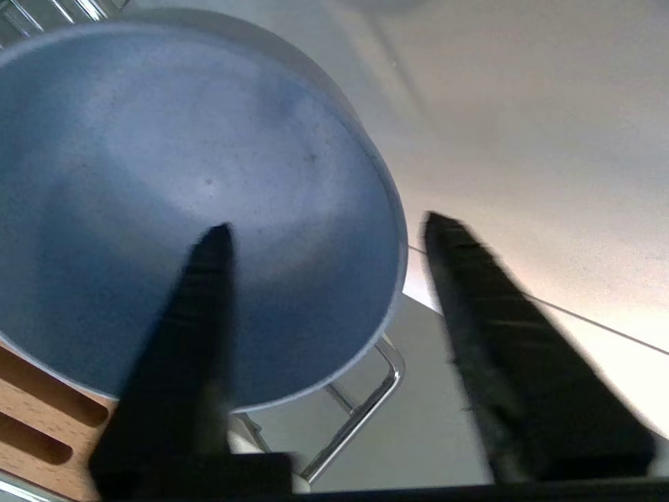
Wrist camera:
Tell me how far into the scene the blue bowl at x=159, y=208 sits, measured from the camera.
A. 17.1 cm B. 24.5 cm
A

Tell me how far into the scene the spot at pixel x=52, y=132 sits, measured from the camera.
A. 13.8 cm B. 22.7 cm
A

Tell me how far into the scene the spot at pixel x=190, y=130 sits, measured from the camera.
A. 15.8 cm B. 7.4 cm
A

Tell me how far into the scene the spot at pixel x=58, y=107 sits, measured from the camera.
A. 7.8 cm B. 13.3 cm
B

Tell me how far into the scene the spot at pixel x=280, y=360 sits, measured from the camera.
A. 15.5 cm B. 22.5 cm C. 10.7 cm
A

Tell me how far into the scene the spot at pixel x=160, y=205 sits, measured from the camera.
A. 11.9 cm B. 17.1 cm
B

